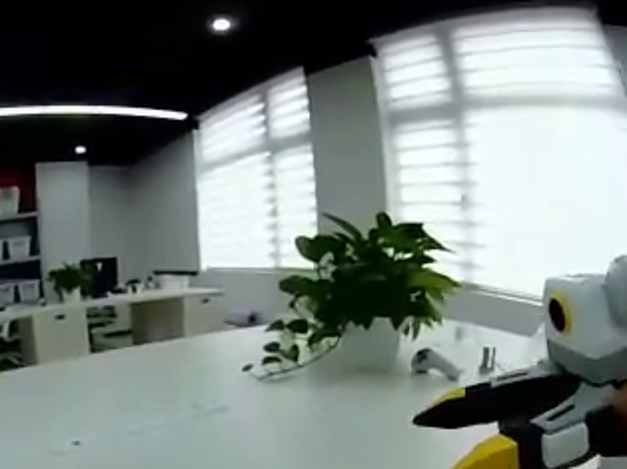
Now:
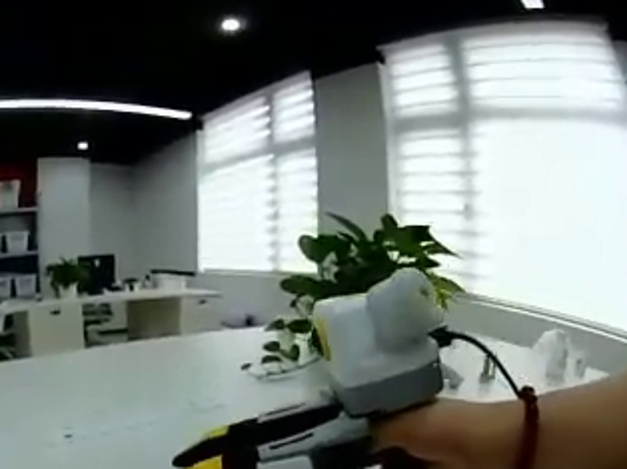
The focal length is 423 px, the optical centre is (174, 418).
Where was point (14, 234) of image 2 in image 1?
[16, 240]
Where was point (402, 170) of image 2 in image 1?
[398, 163]
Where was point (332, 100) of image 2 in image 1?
[326, 95]
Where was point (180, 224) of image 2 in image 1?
[181, 224]
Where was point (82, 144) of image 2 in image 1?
[80, 148]
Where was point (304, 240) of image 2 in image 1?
[300, 240]
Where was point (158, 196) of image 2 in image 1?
[156, 197]
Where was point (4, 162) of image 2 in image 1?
[3, 169]
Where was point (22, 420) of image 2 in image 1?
[32, 428]
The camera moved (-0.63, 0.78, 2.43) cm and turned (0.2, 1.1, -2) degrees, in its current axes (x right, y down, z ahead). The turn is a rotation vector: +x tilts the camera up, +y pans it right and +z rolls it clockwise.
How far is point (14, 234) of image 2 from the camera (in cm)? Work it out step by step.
Match in image 1: (16, 240)
Lens distortion: too large to triangulate
Depth ≈ 470.3 cm
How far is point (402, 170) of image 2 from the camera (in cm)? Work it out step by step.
Match in image 1: (398, 163)
Lens distortion: too large to triangulate
Depth ≈ 218.0 cm
